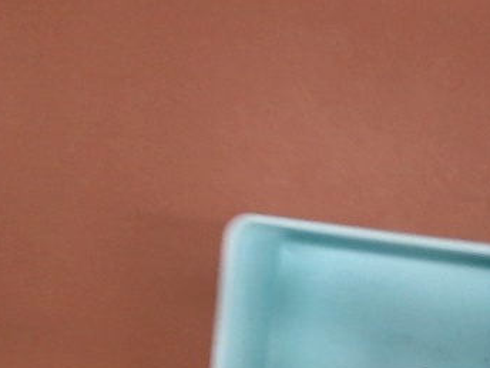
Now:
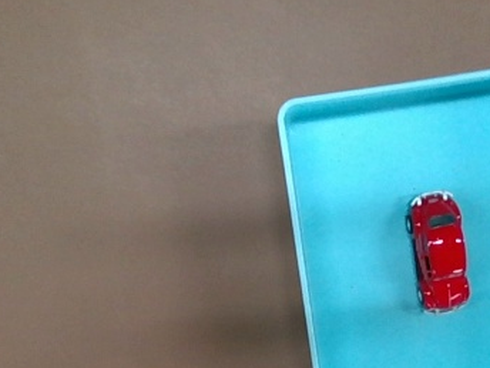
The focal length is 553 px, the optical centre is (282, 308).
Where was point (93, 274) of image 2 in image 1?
[12, 344]
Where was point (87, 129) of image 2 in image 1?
[52, 178]
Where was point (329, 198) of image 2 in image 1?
[311, 346]
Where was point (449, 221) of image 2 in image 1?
out of view
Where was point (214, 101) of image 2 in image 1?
[202, 188]
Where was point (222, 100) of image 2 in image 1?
[212, 189]
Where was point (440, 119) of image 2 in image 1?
[485, 290]
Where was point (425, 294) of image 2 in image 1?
out of view
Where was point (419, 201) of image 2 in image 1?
out of view
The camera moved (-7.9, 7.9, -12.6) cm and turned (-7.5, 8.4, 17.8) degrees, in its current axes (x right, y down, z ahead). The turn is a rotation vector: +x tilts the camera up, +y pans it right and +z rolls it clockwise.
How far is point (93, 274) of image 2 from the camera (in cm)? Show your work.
Same point in image 1: (12, 344)
Lens distortion: small
Corrected for the turn = (12, 344) rotated by (7.5, -8.4, -17.8) degrees = (-77, 373)
Shift in x = -77 − 93 = -170 px
Pixels from centre = -77 − 282 = -359 px
Depth = (focal length × move right − pixels from centre × move ahead) / shift = (553 × (-7.9) − (-359) × (-12.6)) / (-170) = (-4368.7 − 4523.4) / (-170) = -8892.1 / (-170) = 52.3 cm
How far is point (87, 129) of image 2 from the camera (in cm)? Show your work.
Same point in image 1: (52, 178)
Lens distortion: small
Corrected for the turn = (52, 178) rotated by (7.5, -8.4, -17.8) degrees = (-104, 186)
Shift in x = -104 − 87 = -191 px
Pixels from centre = -104 − 282 = -386 px
Depth = (focal length × move right − pixels from centre × move ahead) / shift = (553 × (-7.9) − (-386) × (-12.6)) / (-191) = (-4368.7 − 4863.6) / (-191) = -9232.3 / (-191) = 48.3 cm
